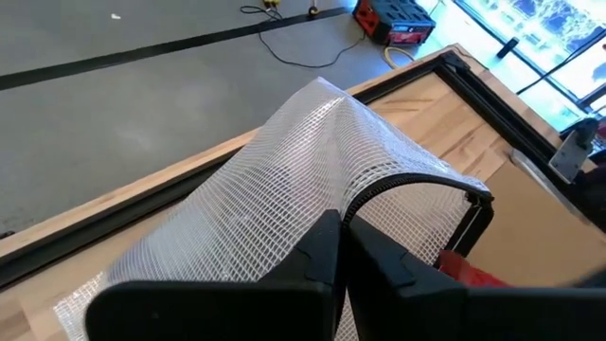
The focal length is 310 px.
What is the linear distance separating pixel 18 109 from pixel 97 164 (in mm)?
356

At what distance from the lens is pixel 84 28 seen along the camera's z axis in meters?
1.399

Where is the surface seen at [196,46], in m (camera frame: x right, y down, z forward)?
(-0.566, -0.653, 1.575)

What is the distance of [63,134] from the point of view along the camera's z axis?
1122 millimetres

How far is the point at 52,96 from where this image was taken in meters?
1.182

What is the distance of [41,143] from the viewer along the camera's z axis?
107.9 cm

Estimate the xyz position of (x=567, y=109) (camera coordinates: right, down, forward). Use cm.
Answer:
(220.5, -53.7, 255.2)

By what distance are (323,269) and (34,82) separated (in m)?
1.592

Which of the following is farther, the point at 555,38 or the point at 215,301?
the point at 555,38

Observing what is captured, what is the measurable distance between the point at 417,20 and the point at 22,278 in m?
2.496

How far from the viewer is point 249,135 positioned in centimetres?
40.0

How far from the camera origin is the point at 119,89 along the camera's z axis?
51.12 inches

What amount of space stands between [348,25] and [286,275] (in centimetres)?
239.0

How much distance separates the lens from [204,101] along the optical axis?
141.2 centimetres

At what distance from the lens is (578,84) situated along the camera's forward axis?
8.422 feet

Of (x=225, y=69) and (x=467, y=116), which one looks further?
(x=225, y=69)

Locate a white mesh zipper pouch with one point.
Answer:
(303,180)

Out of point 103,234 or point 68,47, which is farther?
point 68,47
